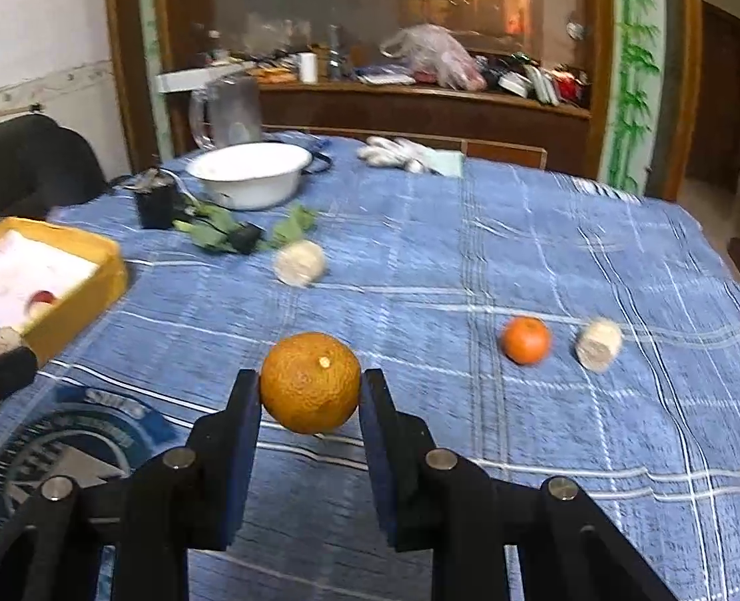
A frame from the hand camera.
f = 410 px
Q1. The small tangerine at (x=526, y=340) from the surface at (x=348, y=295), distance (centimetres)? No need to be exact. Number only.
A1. 14

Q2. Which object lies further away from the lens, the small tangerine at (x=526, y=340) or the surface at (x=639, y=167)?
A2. surface at (x=639, y=167)

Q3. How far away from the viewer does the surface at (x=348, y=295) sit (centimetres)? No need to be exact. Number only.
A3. 33

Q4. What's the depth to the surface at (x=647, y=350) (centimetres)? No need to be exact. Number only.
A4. 29

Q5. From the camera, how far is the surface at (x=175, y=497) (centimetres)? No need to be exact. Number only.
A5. 6

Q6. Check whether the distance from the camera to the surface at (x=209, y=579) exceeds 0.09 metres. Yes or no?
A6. Yes.

